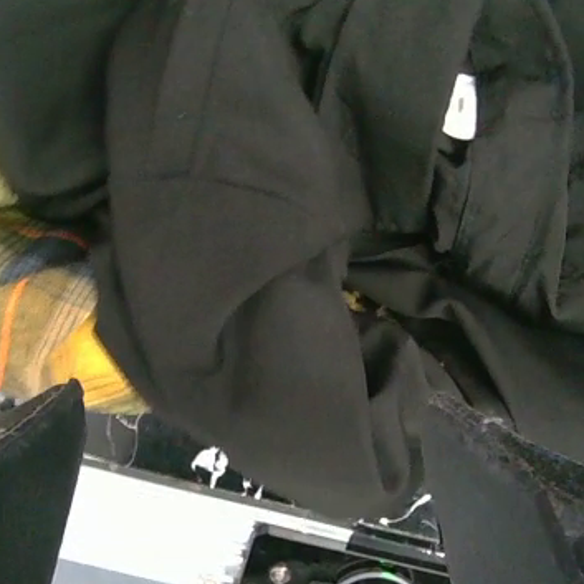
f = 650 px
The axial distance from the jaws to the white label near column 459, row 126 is 5.4 in.
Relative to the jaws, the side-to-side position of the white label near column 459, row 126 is 3.1 in to the right.
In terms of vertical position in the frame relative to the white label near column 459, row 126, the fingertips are further down.
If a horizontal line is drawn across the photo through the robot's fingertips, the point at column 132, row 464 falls below it.
